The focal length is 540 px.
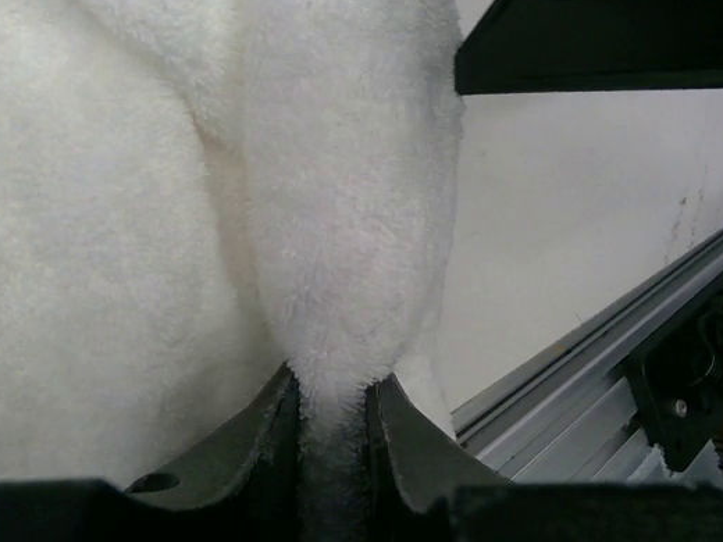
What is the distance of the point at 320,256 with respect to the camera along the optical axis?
0.416ft

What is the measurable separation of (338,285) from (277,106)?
0.048 m

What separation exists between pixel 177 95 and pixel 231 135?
17mm

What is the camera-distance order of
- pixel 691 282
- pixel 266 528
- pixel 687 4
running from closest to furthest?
pixel 266 528 → pixel 687 4 → pixel 691 282

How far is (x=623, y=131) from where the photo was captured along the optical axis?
321mm

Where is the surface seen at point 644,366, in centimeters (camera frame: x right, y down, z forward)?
(14.8, 5.0, 27.9)

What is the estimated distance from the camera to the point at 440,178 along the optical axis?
0.152 metres

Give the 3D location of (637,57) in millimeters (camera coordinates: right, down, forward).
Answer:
(60, -46, 116)

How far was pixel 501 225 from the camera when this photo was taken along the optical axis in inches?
9.87

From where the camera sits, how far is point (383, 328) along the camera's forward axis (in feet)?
0.407

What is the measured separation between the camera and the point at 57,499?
0.034 meters

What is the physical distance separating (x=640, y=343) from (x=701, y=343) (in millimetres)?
45

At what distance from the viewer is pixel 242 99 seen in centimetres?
14.3

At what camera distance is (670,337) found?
296 mm

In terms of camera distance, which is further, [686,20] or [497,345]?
[497,345]

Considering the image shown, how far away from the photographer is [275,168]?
133 millimetres

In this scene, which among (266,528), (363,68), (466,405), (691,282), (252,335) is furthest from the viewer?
(691,282)

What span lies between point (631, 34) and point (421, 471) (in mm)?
103

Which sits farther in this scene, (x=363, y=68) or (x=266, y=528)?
(x=363, y=68)

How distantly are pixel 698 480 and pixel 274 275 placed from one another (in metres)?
0.298

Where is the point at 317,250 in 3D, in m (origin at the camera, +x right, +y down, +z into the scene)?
(-0.010, -0.005, 0.127)

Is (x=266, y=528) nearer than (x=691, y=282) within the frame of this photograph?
Yes

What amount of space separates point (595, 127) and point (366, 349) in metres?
0.247
